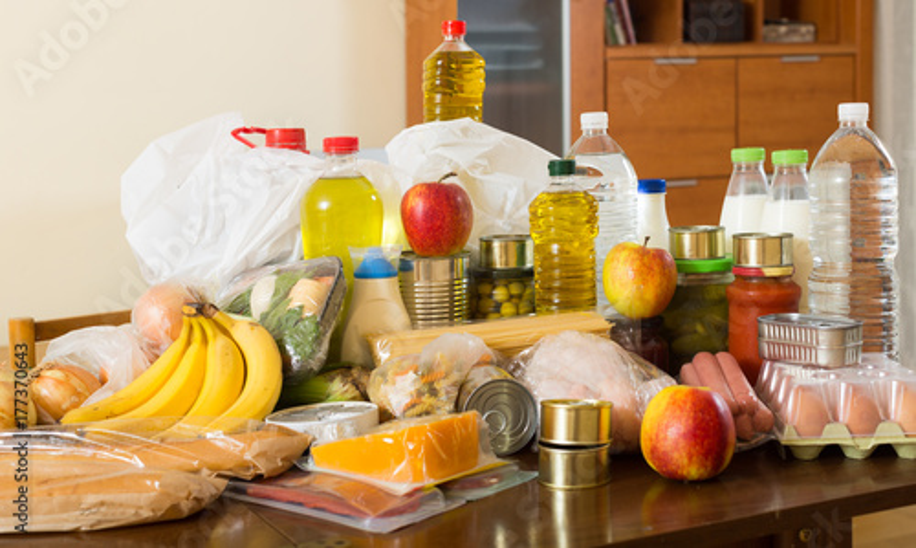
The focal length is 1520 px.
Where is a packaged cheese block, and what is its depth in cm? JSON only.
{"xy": [407, 449], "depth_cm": 111.6}
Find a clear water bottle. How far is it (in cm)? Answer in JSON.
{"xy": [856, 231], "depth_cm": 140.7}
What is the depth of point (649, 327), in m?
1.382
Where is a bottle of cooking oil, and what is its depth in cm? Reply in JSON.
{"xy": [341, 209], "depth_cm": 143.8}
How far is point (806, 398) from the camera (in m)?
1.199
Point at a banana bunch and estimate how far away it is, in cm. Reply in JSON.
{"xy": [200, 376], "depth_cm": 126.2}
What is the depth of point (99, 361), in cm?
133.8
